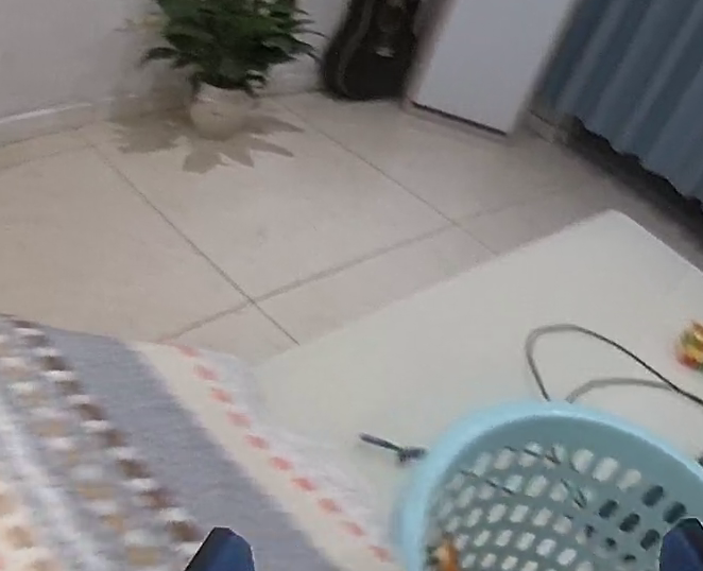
Question: Report the depth value at the surface at 452,436. (in cm) A rough figure will do.
Answer: 35 cm

Question: Please tell me the depth of the surface at 459,152 as seen from the camera. (in cm) A rough figure will do.
Answer: 239 cm

Question: What is the distance between the camera and the surface at 434,168? (in cm) A rough figure will do.
Answer: 222 cm

Question: For this image, determine the depth of the striped knit cover @ 14,471. (in cm) A rough figure will do.
Answer: 17 cm

